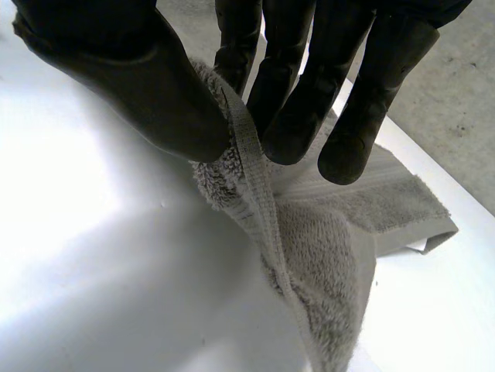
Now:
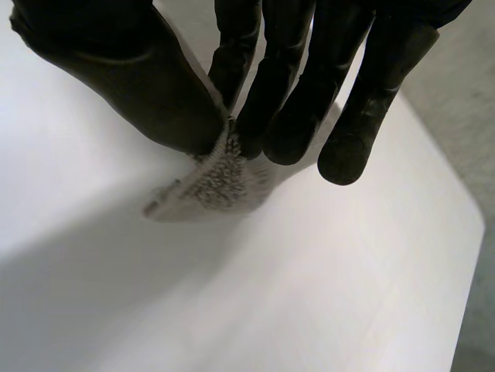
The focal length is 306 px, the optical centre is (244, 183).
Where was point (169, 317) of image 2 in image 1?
out of view
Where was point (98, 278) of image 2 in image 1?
out of view
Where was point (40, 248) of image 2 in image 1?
out of view
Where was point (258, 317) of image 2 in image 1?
out of view
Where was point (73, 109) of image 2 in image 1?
[191, 283]
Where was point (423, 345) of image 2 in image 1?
out of view
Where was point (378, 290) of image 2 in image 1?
out of view
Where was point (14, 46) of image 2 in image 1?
[124, 208]
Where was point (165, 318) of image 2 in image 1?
out of view
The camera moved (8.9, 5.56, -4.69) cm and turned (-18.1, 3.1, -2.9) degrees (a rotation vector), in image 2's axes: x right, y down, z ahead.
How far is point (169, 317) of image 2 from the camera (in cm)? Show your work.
Match in image 1: out of view, so can't triangulate
Estimated depth ≈ 21.5 cm
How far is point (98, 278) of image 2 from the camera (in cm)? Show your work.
Match in image 1: out of view, so can't triangulate
Estimated depth ≈ 20.0 cm
